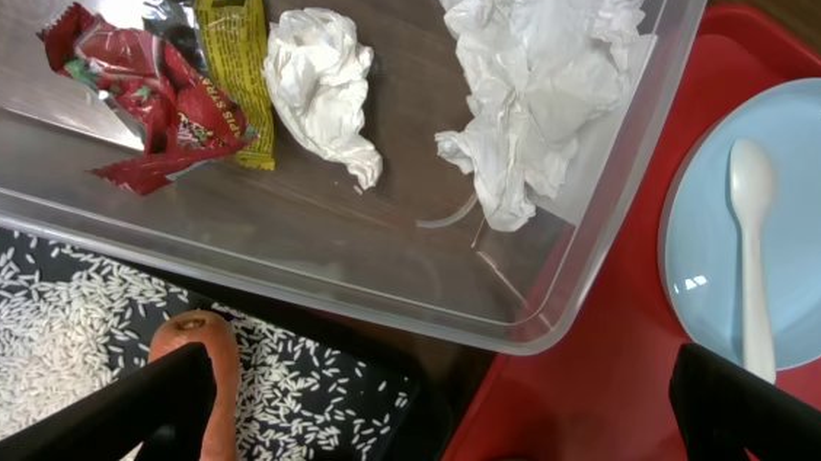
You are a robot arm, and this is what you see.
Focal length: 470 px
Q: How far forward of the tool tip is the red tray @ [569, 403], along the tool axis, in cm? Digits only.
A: 14.4
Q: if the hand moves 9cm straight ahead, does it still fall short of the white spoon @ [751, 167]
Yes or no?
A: Yes.
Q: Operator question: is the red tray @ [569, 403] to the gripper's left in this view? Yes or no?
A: No.
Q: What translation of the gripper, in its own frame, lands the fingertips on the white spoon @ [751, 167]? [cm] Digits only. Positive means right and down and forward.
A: (+18.8, +3.6, +19.7)
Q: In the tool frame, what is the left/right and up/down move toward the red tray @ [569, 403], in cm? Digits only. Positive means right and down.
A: (+8.0, +17.8)
